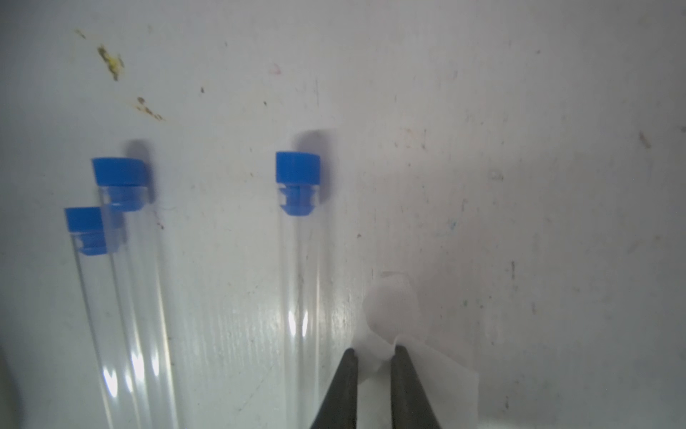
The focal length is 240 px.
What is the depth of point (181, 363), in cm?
11.5
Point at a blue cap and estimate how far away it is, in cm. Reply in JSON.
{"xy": [296, 164], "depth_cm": 8.4}
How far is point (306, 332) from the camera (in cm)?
10.0
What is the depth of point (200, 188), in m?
0.102
